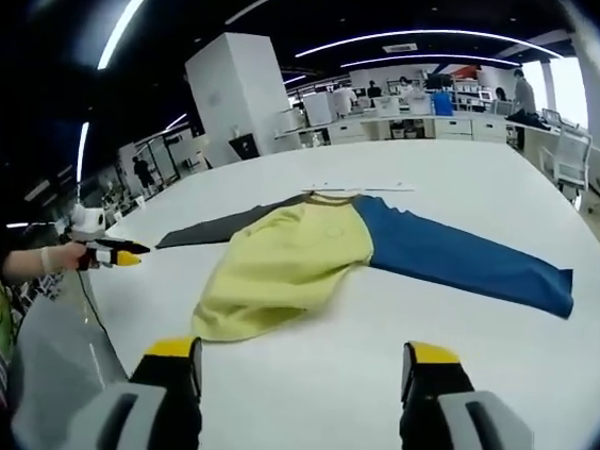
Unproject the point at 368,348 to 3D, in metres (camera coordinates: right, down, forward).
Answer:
(0.065, 0.116, 0.182)

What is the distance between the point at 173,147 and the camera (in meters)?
4.998

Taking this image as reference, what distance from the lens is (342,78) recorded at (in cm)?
556.9

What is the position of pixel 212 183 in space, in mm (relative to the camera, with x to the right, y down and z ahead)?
(-462, -223, 1108)

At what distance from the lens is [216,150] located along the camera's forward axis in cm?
308.1

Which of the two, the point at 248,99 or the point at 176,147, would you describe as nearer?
the point at 248,99

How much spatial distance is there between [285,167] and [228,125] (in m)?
2.378

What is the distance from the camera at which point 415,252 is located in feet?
0.910

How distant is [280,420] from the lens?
135mm

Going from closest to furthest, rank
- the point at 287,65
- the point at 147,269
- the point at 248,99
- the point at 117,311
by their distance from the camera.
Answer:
the point at 117,311 < the point at 147,269 < the point at 248,99 < the point at 287,65

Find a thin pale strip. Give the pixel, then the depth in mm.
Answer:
(356, 187), 531 mm

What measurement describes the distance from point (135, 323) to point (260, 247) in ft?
0.886

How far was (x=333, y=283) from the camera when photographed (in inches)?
10.38

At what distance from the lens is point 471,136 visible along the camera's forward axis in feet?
5.113

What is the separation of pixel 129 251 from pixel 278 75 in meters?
3.502

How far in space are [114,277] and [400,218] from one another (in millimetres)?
728

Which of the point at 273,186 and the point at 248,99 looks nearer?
the point at 273,186

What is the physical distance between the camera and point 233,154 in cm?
297.2
